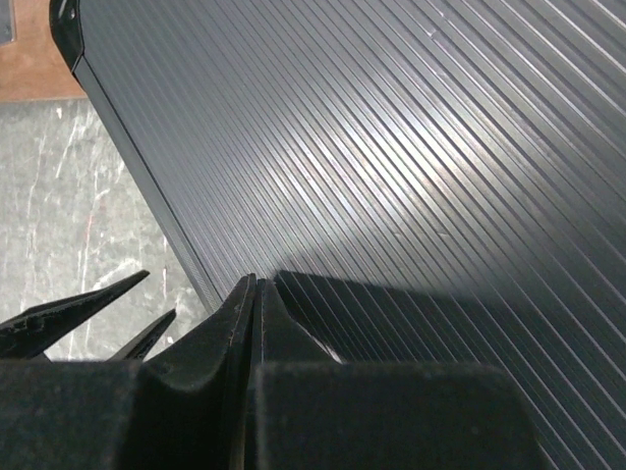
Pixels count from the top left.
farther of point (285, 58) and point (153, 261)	Point (153, 261)
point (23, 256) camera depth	53.3 cm
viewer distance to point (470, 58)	10.4 cm
